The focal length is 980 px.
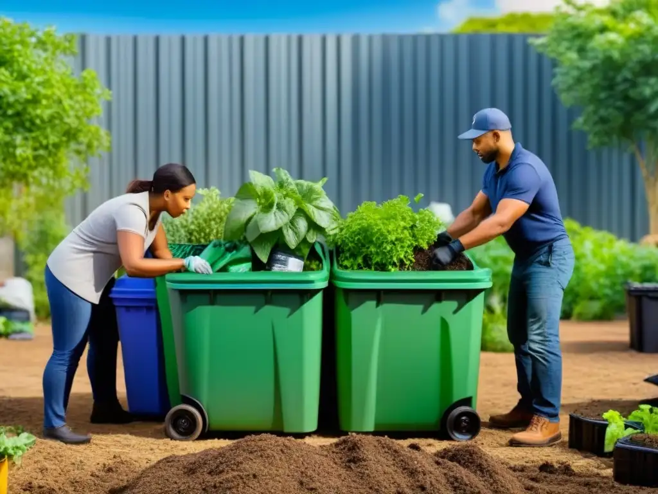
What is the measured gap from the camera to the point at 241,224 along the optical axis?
5.43m

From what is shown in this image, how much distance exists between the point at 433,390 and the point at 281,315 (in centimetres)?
93

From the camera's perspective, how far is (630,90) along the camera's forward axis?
40.0 ft

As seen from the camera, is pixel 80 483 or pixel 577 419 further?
pixel 577 419

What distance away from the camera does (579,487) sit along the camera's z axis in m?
4.29

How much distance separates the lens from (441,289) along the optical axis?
205 inches

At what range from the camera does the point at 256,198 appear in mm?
5512

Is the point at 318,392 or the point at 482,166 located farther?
the point at 482,166

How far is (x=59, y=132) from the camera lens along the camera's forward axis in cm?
973

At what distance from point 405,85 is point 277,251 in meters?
7.82

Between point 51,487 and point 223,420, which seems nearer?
point 51,487

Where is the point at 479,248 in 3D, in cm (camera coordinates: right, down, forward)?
(170, 2, 1105)

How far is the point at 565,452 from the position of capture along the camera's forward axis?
16.8 feet

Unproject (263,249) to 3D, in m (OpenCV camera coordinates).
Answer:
(-0.36, 0.01, 5.37)

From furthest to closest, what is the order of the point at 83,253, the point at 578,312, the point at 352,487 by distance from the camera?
the point at 578,312 > the point at 83,253 > the point at 352,487

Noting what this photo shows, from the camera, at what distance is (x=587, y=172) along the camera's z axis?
13.0 meters

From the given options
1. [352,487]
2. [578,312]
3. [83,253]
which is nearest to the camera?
[352,487]

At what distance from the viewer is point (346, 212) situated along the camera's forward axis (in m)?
12.5

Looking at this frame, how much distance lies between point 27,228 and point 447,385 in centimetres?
755

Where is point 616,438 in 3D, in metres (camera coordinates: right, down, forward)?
(1.44, 0.96, 4.91)

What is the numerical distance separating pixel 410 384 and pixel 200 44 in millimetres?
8336

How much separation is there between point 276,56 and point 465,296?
26.5 ft

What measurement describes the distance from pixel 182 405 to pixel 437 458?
1.64 metres
